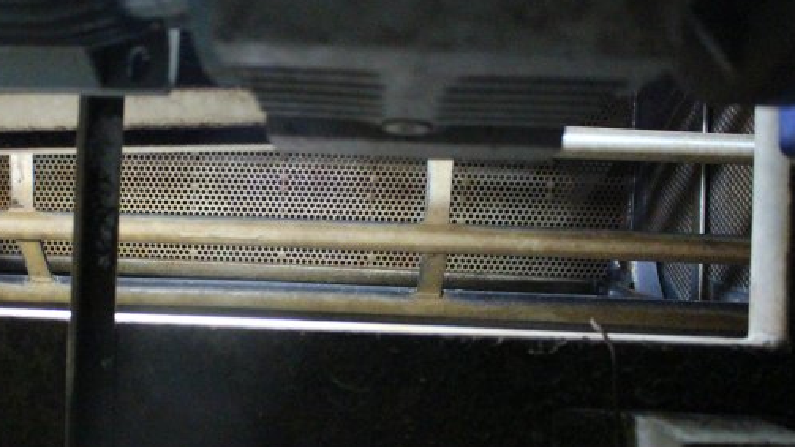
### If you measured the vertical support column at x=770, y=234 with a tape, what would you get along its longest side? Round it. Use a full sentence.
Lengthwise, the vertical support column at x=770, y=234 comes in at around 31 cm.

### How wide does the hand have to open to take the vertical support column at x=770, y=234? Round it. Use a full sentence.
A gripper closing on the vertical support column at x=770, y=234 needs an opening of about 5 cm.

### Distance between the vertical support column at x=770, y=234 and the black vertical metal post at x=90, y=362 please
Round it. Use a full sentence.
The segment joining the vertical support column at x=770, y=234 and the black vertical metal post at x=90, y=362 has a length of 87 cm.

